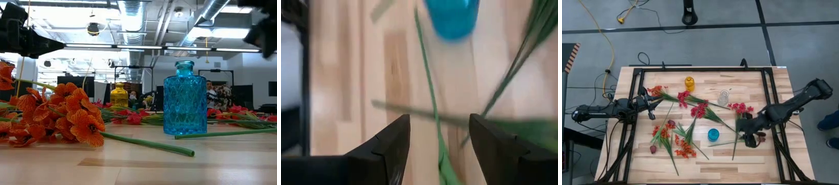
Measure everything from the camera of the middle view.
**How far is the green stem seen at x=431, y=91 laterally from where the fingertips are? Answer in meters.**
0.002 metres left.

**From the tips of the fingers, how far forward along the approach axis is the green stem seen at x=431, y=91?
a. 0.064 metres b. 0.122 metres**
b. 0.122 metres

